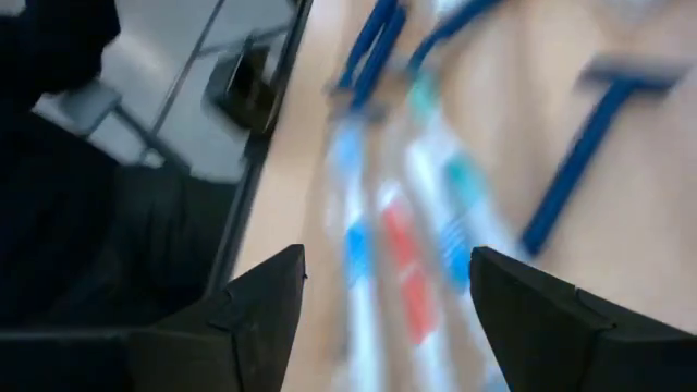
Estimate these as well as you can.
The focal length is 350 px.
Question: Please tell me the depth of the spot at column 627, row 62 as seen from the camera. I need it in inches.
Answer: About 7.4 in.

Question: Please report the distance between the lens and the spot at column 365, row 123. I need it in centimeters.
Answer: 24.3 cm, roughly.

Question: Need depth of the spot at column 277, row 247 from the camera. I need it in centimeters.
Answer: About 22.3 cm.

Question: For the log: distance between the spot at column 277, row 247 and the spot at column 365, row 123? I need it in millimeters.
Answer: 102 mm

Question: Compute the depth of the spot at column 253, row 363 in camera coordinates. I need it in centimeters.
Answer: The depth is 6.7 cm.

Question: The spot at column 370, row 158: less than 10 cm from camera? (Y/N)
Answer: N.

